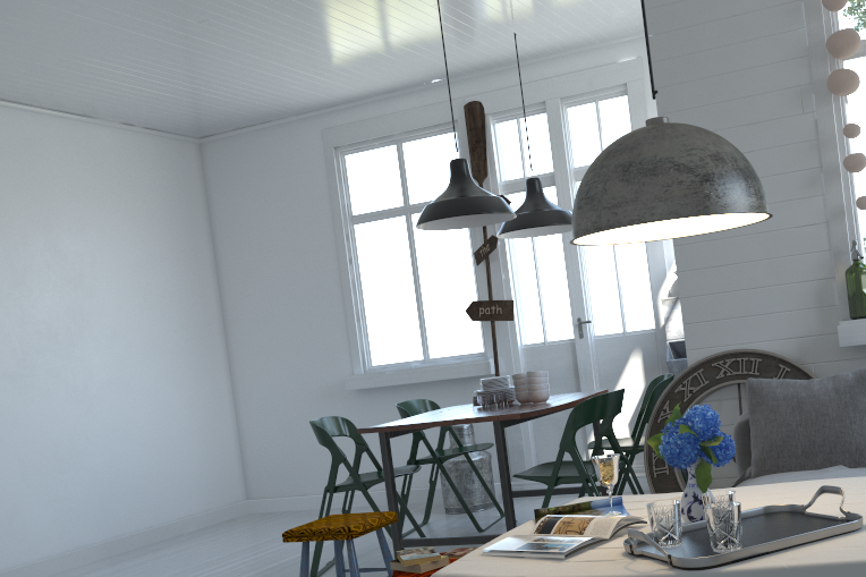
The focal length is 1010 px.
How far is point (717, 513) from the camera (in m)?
2.701
